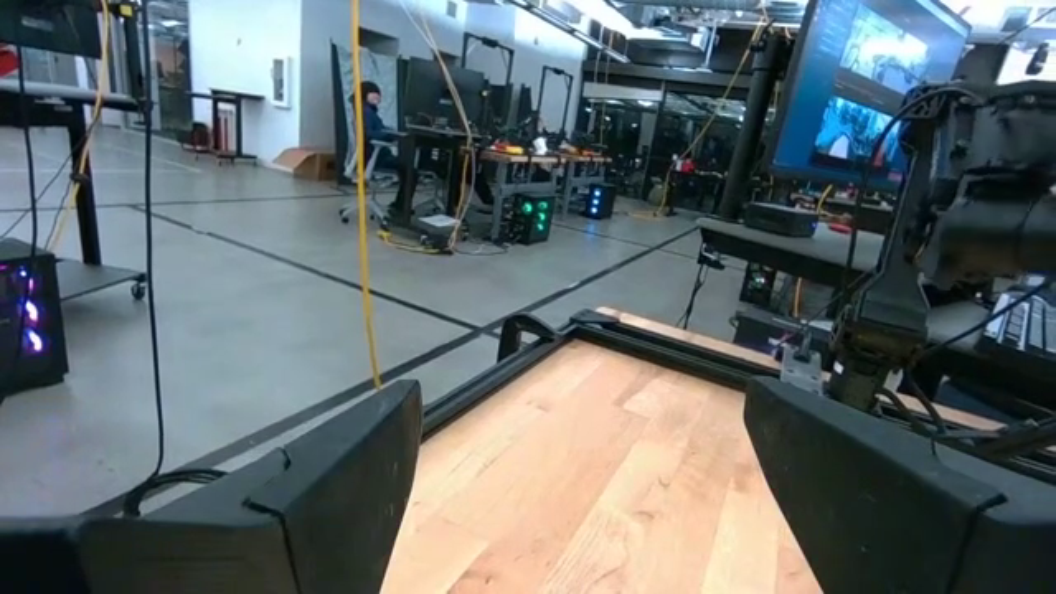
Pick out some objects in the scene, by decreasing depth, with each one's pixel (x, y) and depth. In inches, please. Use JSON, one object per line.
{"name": "black computer tower", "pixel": [601, 198], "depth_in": 238.8}
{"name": "black desk", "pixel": [216, 96], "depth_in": 232.2}
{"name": "cardboard box", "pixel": [302, 162], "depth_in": 228.7}
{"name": "office chair", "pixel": [375, 182], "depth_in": 203.2}
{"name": "black computer tower", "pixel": [532, 216], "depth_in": 194.7}
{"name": "black desk", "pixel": [414, 137], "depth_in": 171.3}
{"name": "large monitor", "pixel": [429, 94], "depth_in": 168.7}
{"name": "black desk", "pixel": [51, 106], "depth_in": 92.1}
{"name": "black computer tower", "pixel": [32, 334], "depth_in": 71.5}
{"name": "large monitor", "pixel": [852, 68], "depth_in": 40.2}
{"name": "black desk", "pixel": [820, 258], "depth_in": 39.6}

